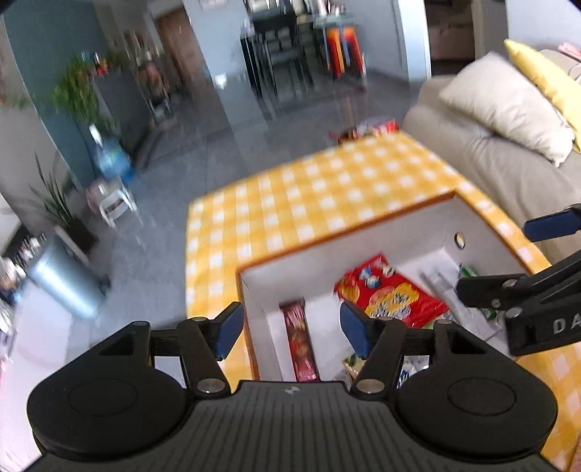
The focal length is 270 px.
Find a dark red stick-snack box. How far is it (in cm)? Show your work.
Location: (300, 341)
Opposite edges: (288, 344), (310, 340)
Size in the image = sqrt((310 - 288)**2 + (344 - 340)**2) = 22 px
True size ~ 2.8 cm
Distance from the camera = focal length * true size / size in the image = 270 * 2.8 / 22 = 34.4 cm
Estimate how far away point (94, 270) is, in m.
1.245
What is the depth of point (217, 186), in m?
1.478
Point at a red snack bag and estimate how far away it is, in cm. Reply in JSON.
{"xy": [392, 293], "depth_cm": 27.0}
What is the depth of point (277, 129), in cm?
184.4
